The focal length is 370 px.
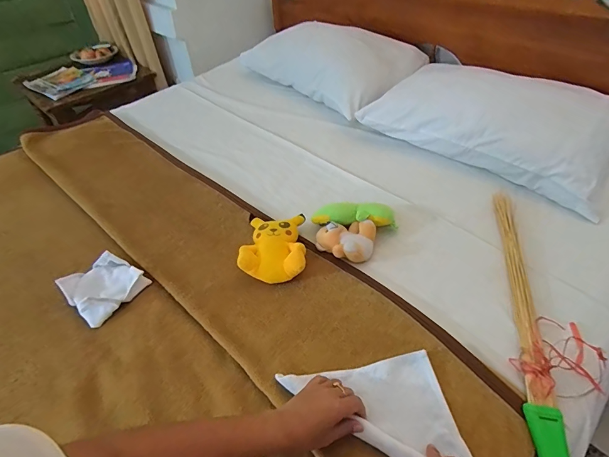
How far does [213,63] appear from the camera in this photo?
1793mm

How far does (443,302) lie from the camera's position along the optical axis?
2.251 ft

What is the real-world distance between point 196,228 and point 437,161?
680 mm

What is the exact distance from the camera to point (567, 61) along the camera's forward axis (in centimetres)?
112.4

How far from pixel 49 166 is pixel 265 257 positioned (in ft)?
2.788

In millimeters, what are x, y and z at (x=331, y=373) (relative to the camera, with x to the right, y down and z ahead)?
(43, 229, 583)

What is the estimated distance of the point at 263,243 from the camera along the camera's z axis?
76.2cm

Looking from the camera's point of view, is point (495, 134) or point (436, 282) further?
point (495, 134)

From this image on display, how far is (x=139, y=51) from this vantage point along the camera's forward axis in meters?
1.785

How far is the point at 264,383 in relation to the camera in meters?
0.592

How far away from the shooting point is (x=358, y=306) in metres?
0.680

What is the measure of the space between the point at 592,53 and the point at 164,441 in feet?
4.601

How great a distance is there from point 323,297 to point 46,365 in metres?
0.501

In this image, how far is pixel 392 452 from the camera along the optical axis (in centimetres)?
49.8

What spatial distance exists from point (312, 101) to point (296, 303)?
858mm

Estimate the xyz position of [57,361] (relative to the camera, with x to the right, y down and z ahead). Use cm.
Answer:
(-43.4, 23.4, 64.7)

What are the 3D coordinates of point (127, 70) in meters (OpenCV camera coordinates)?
(-0.865, -0.770, 1.797)

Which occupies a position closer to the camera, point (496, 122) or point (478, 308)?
point (478, 308)

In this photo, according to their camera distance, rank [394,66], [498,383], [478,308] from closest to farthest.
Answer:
[498,383] < [478,308] < [394,66]

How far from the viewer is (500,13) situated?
119.0 cm

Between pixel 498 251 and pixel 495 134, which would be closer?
pixel 498 251

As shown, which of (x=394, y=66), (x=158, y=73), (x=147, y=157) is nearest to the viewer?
(x=147, y=157)

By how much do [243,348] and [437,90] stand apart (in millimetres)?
860
